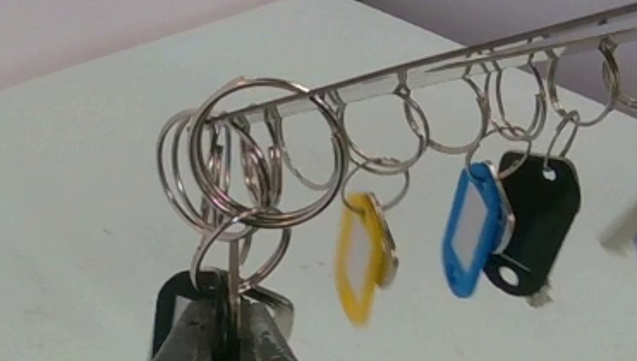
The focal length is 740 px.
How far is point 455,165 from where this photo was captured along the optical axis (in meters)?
0.63

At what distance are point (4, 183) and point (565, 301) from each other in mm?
410

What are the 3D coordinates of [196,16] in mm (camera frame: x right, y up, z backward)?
(-135, 179, -811)

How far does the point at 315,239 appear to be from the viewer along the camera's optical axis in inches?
20.78

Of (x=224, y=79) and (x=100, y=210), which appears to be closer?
(x=100, y=210)

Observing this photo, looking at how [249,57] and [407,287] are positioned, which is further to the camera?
[249,57]

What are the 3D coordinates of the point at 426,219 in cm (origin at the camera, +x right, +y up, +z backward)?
(7.9, -3.0, -56.3)

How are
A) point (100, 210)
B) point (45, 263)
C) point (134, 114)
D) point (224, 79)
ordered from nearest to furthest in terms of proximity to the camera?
point (45, 263), point (100, 210), point (134, 114), point (224, 79)

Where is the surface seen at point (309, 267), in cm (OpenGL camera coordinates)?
(-0.7, -5.9, -50.4)

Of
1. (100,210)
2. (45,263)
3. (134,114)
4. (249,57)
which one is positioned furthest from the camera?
(249,57)

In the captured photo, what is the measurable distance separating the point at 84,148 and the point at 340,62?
29.0 cm

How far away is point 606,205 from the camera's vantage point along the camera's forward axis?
1.980 ft

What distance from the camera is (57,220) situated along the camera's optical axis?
0.51m

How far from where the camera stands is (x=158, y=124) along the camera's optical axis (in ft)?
2.06

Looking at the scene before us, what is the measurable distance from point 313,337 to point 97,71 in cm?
38.4

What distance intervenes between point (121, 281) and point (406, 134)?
29.9 cm

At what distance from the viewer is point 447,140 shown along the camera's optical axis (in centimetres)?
66.1

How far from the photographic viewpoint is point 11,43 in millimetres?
656

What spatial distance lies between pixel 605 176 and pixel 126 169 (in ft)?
1.29

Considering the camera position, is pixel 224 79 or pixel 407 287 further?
pixel 224 79

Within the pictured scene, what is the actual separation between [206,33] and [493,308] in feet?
1.47

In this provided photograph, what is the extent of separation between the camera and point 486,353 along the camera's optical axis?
45.7 centimetres

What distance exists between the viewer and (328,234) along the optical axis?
0.54 meters
